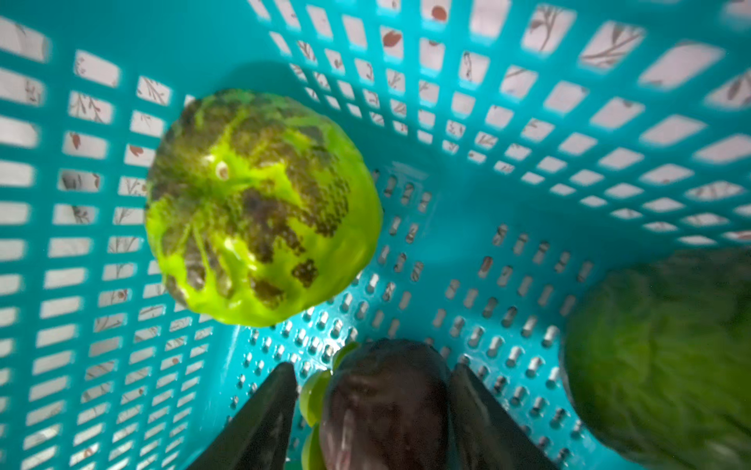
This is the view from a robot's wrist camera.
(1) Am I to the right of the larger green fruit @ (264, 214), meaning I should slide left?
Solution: yes
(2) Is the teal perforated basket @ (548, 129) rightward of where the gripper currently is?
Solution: yes
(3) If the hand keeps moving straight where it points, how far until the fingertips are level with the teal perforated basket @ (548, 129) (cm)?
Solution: 2.1
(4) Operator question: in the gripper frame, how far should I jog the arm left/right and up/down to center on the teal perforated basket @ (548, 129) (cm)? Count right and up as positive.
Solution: 5.2, 7.8
